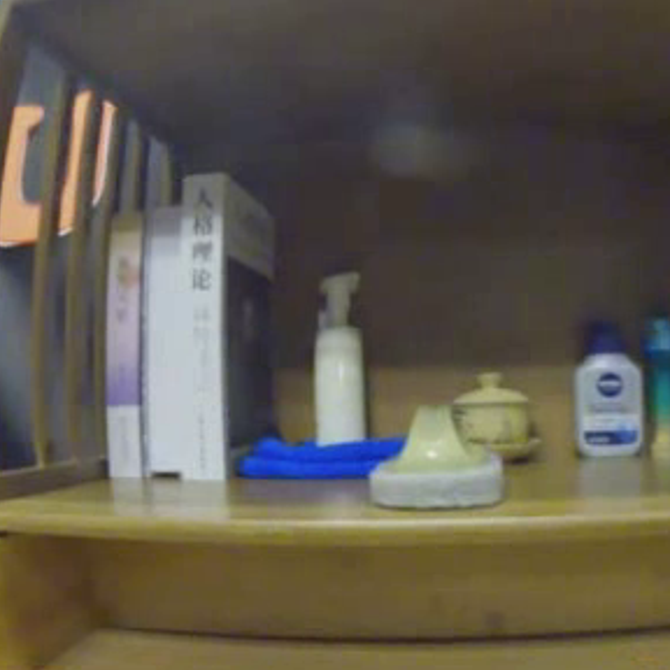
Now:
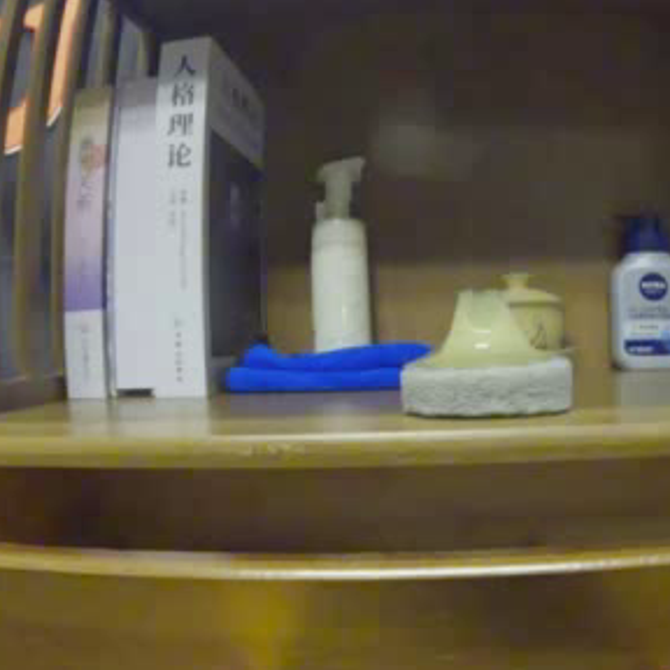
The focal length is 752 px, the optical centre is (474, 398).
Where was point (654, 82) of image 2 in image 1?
[618, 195]
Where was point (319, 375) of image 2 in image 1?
[318, 466]
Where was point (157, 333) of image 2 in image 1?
[184, 428]
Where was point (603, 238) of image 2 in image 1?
[570, 340]
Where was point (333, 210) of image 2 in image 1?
[334, 320]
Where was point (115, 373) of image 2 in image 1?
[149, 459]
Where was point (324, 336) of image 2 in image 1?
[325, 431]
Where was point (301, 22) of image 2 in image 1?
[307, 143]
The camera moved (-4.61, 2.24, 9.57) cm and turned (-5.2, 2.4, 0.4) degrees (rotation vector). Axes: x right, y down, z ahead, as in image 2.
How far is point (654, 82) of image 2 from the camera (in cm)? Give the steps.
Match in image 1: (618, 195)
Lens distortion: too large to triangulate
Depth by eye ≈ 57.2 cm
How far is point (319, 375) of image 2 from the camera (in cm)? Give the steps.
Match in image 1: (318, 466)
Lens distortion: too large to triangulate
Depth by eye ≈ 44.1 cm
